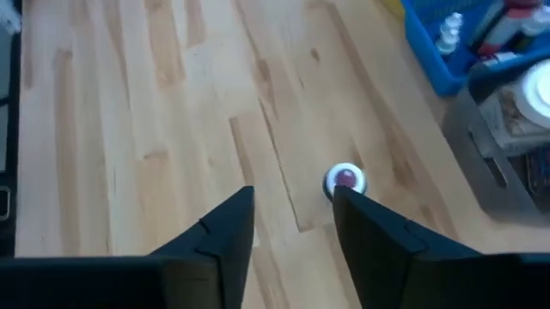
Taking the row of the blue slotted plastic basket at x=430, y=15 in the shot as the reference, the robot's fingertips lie below it.
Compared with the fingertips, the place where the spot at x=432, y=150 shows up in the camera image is higher.
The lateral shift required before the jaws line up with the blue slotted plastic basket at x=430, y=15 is 16.9cm right.
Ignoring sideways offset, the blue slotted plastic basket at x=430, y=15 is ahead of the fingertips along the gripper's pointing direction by 25.5cm.
